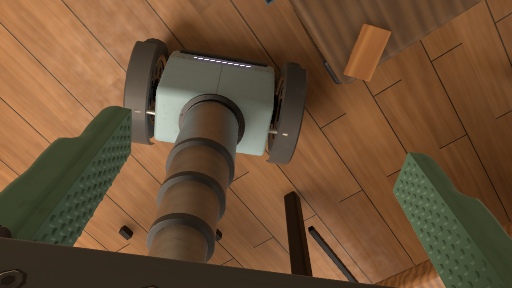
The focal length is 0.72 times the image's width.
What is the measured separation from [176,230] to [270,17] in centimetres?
93.3

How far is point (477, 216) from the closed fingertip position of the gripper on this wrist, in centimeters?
7.6

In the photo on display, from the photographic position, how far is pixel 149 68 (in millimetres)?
1092

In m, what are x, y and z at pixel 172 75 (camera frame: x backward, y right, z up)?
(-1.113, -0.249, 0.205)

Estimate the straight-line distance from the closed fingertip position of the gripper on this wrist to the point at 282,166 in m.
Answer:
1.466

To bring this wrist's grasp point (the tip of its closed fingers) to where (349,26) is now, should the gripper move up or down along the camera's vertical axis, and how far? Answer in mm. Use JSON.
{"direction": "up", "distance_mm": 196}

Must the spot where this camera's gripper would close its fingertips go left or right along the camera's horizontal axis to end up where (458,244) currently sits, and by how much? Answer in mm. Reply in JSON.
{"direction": "right", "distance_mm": 55}

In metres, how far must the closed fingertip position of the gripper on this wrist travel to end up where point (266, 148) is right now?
1.418

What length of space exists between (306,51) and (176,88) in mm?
544

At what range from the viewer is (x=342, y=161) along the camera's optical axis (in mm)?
1597

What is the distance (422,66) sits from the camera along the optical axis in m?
1.401

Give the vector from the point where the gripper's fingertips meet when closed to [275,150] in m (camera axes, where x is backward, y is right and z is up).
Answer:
(-1.027, 0.056, -0.017)

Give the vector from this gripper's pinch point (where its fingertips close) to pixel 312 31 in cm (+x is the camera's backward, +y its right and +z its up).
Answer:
(-46.8, 8.9, 19.0)

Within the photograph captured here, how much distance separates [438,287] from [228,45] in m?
1.008

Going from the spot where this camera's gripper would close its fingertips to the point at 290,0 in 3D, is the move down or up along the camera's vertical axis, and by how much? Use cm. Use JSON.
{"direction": "up", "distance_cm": 23.5}

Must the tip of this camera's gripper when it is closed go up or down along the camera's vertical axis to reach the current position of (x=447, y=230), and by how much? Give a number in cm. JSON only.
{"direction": "down", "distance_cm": 2.4}

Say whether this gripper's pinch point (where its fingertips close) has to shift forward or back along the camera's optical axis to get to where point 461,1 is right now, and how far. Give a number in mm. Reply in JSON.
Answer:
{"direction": "forward", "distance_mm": 441}

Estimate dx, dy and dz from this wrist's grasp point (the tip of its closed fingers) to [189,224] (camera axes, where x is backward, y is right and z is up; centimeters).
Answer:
(-48.8, -12.0, -13.5)

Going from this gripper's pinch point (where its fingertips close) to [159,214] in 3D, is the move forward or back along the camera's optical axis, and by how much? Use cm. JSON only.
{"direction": "forward", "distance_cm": 51.9}

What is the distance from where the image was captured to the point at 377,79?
1.426 metres
